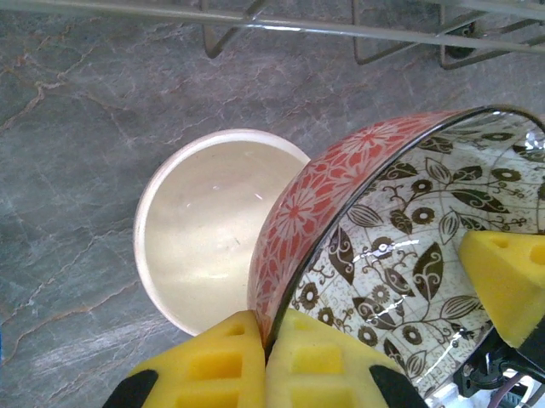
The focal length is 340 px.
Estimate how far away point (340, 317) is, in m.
0.14
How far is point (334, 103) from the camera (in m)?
0.27
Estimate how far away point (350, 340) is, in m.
0.07
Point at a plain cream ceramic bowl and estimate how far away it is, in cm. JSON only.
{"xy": [205, 204], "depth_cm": 22.3}
